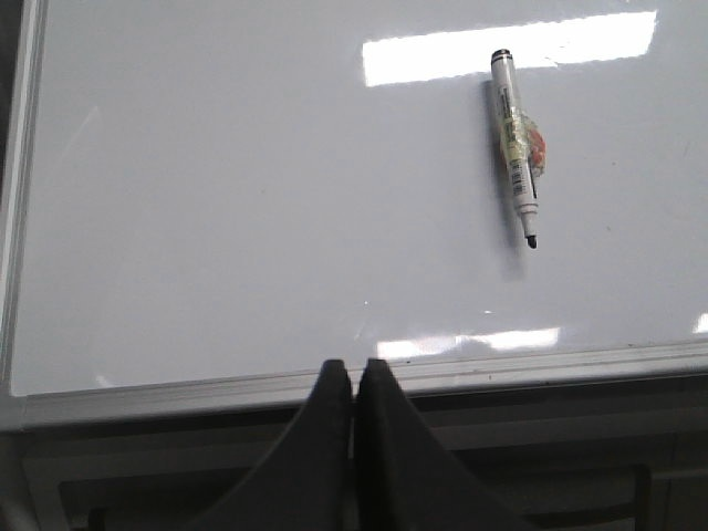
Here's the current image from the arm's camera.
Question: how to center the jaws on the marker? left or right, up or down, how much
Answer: right 0.104m / up 0.025m

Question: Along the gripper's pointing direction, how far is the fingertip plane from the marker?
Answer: 0.258m

